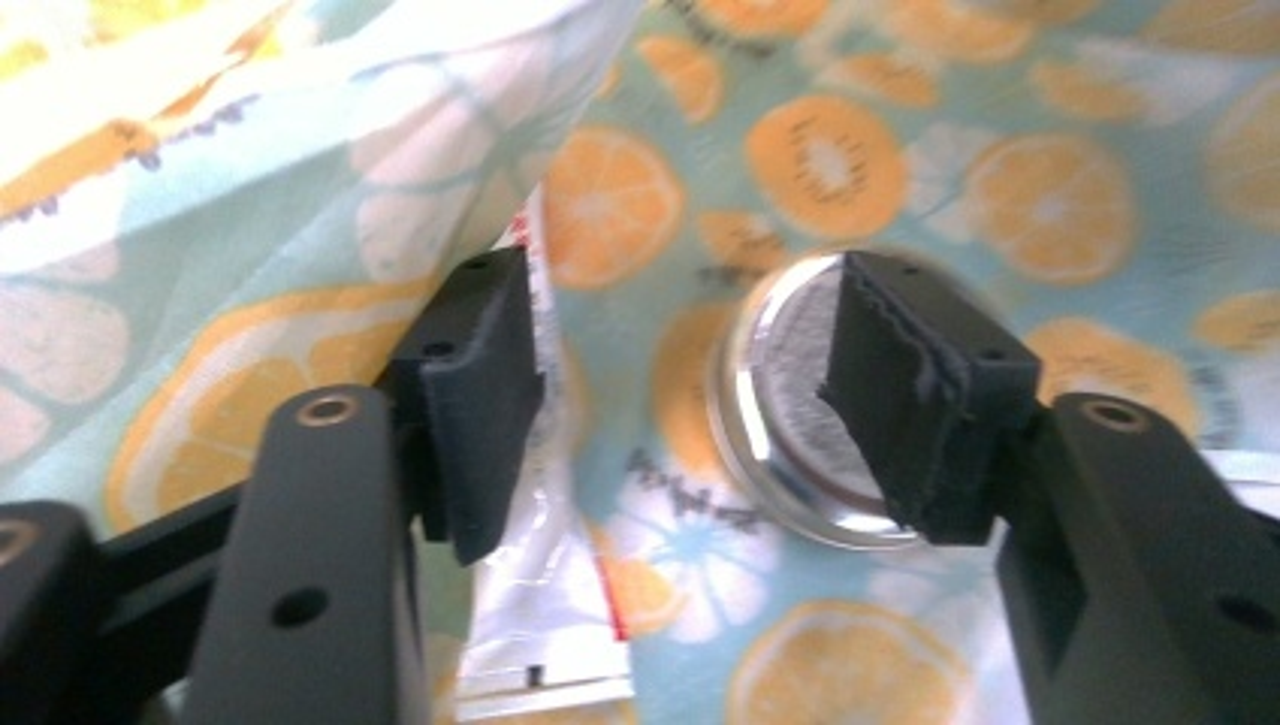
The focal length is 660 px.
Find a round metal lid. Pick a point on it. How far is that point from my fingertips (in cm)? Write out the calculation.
Where the fingertips would meet: at (668, 334), depth ≈ 10.8 cm
Round metal lid: at (792, 457), depth ≈ 13.6 cm
Ahead = object depth - fingertip depth = 13.6 - 10.8 = 2.8 cm
Right of the fingertips ≈ 2.7 cm
Down from the fingertips ≈ 2.4 cm
Straight-line distance = √(ahead² + right² + down²) = √(2.8² + 2.7² + 2.4²) = 4.6 cm
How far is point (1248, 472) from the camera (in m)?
0.163
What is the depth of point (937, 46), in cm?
20.6
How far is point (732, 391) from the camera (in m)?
0.143
